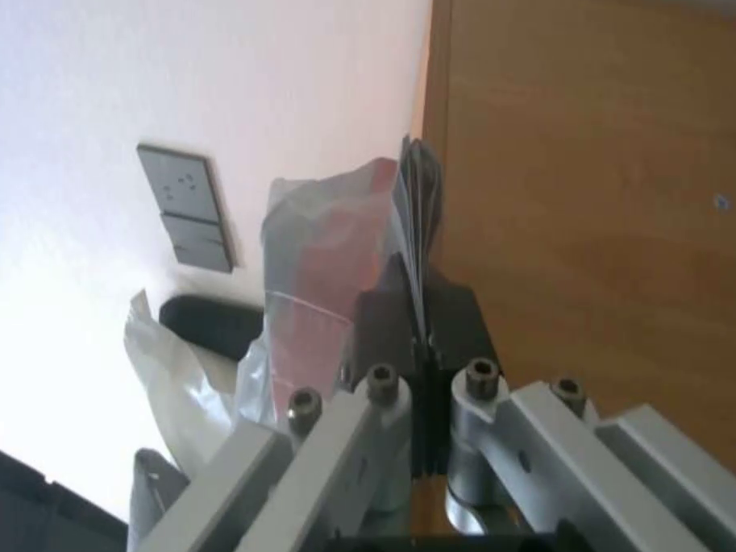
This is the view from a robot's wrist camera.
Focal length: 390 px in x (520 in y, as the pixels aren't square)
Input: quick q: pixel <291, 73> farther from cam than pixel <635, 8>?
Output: yep
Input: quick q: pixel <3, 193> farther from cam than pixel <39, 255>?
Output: nope
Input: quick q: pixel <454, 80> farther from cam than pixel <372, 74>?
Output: nope
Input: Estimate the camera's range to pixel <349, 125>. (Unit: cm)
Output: 41.5
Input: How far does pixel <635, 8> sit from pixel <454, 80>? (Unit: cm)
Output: 17.0
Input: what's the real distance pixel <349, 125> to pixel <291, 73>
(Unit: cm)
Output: 7.0
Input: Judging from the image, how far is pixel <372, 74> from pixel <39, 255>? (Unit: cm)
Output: 66.7
